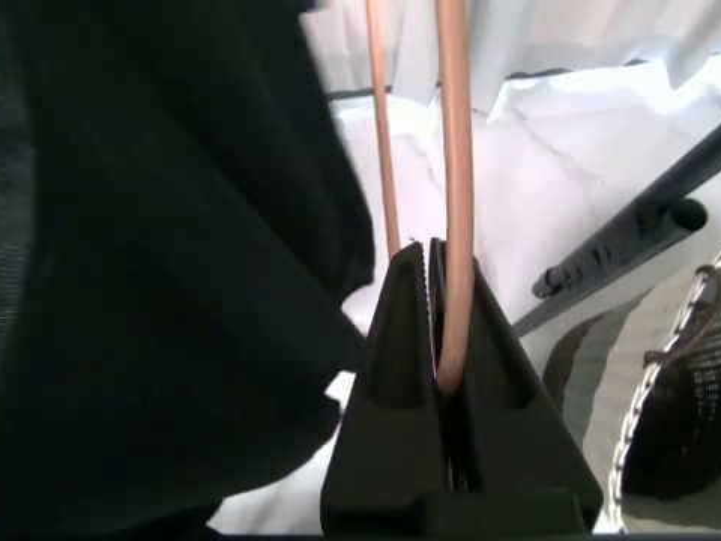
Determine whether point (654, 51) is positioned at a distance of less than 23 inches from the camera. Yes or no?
No
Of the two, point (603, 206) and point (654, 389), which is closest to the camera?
point (654, 389)
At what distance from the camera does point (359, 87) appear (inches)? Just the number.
44.7
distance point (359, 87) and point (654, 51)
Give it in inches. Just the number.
27.5
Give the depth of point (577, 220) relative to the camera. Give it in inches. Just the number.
42.2
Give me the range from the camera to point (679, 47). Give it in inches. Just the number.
41.7
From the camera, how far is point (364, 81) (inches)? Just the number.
44.3
